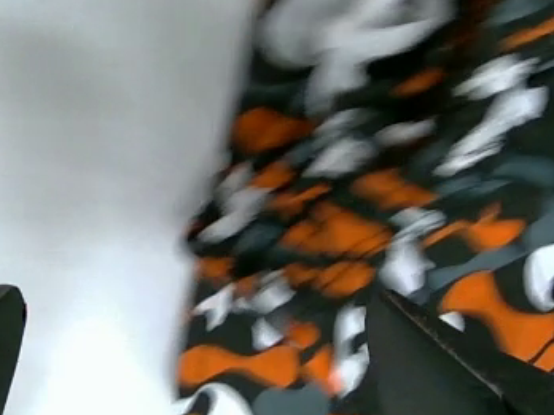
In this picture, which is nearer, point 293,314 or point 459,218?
point 459,218

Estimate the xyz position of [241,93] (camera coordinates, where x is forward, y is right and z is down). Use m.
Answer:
(0.211, -0.012, -0.038)

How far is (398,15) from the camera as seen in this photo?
0.168m

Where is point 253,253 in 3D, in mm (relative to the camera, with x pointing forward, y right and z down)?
(217, -8, 16)

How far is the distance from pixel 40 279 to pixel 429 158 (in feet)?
0.563

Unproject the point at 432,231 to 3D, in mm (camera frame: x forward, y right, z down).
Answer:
(197, 47, 7)

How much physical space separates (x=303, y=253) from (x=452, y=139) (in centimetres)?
6.3

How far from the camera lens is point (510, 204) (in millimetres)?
193

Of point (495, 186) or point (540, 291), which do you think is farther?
point (540, 291)

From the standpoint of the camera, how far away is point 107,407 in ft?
1.061

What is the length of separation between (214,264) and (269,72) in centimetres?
7.1

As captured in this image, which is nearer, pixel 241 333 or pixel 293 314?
pixel 293 314

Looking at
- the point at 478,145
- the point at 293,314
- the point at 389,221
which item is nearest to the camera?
the point at 478,145

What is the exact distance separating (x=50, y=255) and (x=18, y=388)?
10.2 centimetres

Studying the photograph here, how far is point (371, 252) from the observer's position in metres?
0.206

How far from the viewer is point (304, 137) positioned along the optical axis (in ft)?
0.659

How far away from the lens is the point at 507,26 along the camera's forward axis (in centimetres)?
15.5

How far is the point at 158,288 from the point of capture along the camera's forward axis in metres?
0.268

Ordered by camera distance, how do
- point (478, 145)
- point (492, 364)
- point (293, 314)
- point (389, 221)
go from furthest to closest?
point (293, 314) → point (389, 221) → point (478, 145) → point (492, 364)

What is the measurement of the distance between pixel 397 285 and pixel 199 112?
89 millimetres

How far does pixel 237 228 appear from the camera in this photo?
0.712 feet

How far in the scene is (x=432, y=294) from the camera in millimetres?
229
